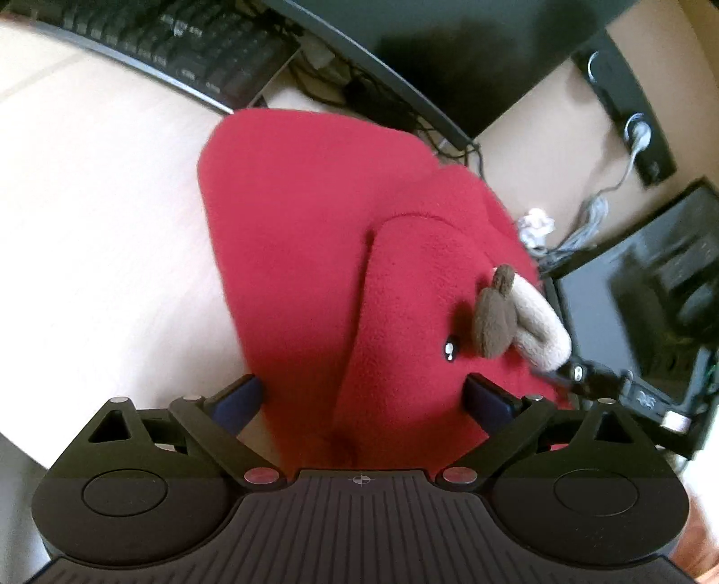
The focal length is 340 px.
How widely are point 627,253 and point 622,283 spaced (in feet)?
0.219

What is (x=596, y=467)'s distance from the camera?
52 mm

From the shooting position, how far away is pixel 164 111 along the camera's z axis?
8.05 inches

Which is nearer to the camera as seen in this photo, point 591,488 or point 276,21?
point 591,488

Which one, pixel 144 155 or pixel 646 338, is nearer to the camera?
pixel 144 155

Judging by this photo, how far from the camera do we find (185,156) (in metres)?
0.202

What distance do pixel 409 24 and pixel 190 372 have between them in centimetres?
32.1

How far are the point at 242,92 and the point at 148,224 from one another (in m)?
0.155

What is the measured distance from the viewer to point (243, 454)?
0.069 m

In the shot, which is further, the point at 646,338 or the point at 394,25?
the point at 646,338

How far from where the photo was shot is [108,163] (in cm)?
15.8

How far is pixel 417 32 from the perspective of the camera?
232 millimetres

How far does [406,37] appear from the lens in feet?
0.777

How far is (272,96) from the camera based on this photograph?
12.04 inches

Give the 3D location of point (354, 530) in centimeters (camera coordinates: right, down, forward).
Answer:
(-0.1, 3.9, 4.6)

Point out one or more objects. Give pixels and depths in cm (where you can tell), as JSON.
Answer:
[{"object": "light wooden desk", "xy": [90, 234], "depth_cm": 13.8}, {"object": "black keyboard", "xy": [189, 50], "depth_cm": 20.9}, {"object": "red fleece garment", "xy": [324, 234]}, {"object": "monitor", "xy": [472, 50], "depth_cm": 23.6}, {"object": "dark computer case", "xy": [652, 306]}]

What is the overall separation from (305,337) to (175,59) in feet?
0.879

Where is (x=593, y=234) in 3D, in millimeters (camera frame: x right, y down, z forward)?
(456, -124, 529)
